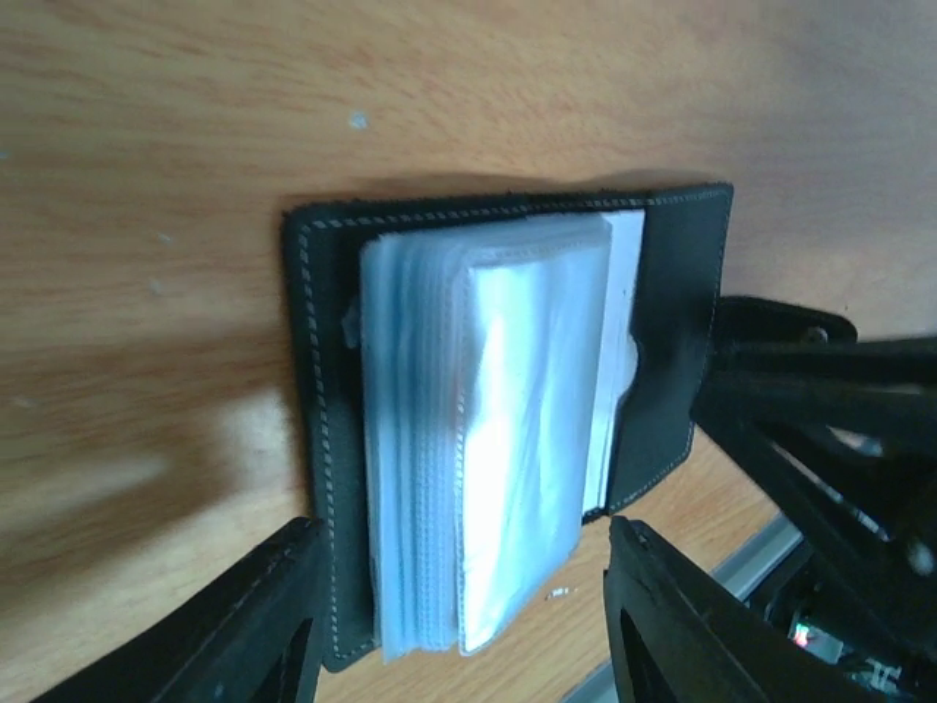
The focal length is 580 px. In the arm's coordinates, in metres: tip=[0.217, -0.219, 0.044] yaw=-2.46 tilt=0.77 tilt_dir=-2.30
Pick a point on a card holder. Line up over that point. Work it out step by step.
Card holder: pixel (327, 235)
Going straight down, the gripper lands at: (381, 488)
Offset right in the picture: about -0.004 m
Offset up in the picture: about 0.049 m
Picture right, in the arm's axes = (cos(yaw), sin(yaw)) = (cos(-2.46), sin(-2.46)) = (-0.777, -0.630)
Picture up, in the arm's axes = (-sin(yaw), cos(yaw)) = (0.630, -0.777)
Move = offset right * picture right + offset up * picture up = -0.004 * (-0.777, -0.630) + 0.049 * (0.630, -0.777) = (0.034, -0.036) m
Target = tip + move = (0.217, -0.219) + (0.034, -0.036) = (0.251, -0.255) m
Length of the move = sqrt(0.034^2 + (-0.036)^2) = 0.050 m
Lined up before moving (within 0.02 m)? 0.050 >= 0.02, so no
